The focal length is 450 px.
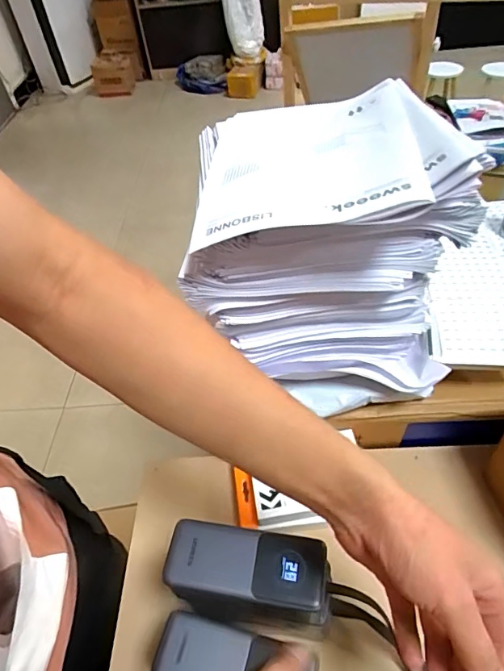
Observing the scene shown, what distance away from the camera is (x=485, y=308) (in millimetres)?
537

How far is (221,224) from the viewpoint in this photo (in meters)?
0.405

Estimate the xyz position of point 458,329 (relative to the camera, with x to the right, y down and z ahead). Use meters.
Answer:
(0.240, -0.007, 0.522)

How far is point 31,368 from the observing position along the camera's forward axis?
1.922 m

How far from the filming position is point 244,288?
457 mm

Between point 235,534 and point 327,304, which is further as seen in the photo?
point 327,304

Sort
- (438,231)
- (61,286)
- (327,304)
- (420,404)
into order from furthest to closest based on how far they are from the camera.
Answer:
(420,404) → (327,304) → (438,231) → (61,286)

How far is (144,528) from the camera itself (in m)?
0.532

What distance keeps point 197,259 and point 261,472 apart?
0.223 meters

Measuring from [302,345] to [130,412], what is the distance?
1330 millimetres

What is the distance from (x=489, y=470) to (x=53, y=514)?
0.468 meters

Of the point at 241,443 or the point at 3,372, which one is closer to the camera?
the point at 241,443

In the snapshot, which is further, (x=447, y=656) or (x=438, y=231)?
(x=438, y=231)

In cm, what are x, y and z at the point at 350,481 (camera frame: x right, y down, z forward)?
(5.9, 8.7, 27.0)

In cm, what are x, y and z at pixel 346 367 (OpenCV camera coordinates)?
(10.4, 3.5, 49.7)

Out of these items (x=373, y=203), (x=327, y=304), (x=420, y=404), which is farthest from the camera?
(x=420, y=404)

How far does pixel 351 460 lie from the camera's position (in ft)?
0.884

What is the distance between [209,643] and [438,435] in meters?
0.381

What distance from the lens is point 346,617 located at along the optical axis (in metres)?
0.461

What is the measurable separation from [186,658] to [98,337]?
0.922 ft

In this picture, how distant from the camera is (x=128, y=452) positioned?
1661 mm

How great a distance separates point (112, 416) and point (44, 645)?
1395 millimetres

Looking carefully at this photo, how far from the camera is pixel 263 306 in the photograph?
1.549 feet
